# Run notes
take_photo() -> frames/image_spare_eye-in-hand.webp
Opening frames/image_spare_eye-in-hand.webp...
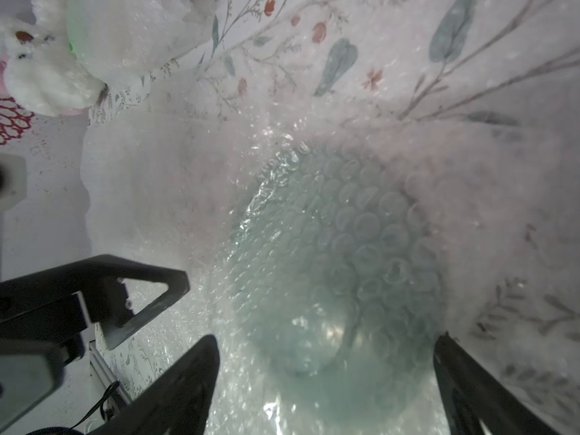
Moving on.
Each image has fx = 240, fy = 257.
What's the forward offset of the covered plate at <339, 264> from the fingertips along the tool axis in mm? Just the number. 51
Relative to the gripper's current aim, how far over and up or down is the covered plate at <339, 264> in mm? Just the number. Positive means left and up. [-7, +1]
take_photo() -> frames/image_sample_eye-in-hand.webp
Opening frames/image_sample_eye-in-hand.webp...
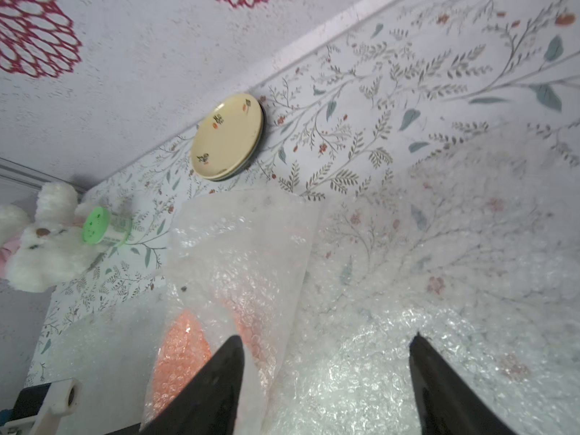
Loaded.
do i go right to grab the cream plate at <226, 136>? no
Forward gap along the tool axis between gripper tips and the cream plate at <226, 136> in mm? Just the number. 375
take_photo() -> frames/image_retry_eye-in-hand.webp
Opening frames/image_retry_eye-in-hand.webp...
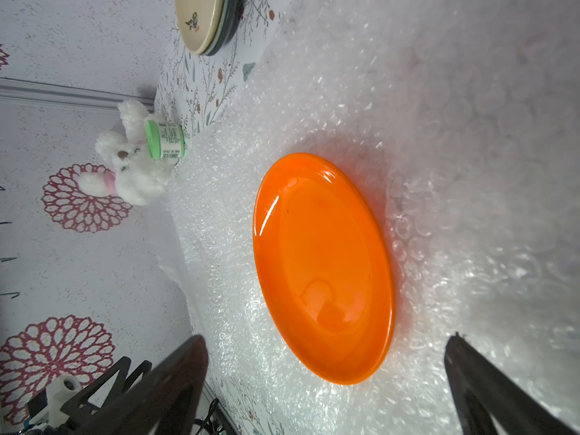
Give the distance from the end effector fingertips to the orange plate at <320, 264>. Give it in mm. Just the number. 92
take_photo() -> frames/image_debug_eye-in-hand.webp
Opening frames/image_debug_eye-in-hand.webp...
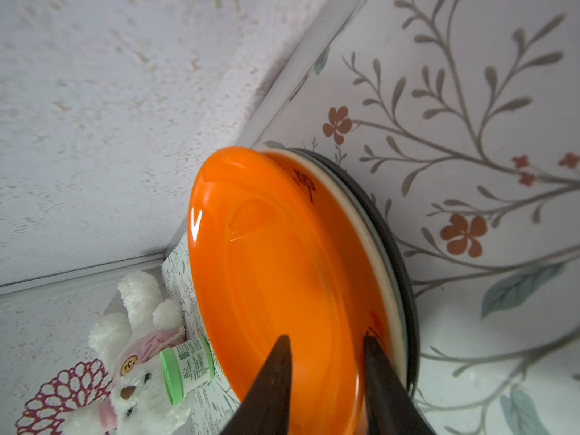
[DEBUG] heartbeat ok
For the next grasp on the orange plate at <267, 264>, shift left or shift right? left
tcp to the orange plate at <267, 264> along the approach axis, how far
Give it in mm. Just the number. 67
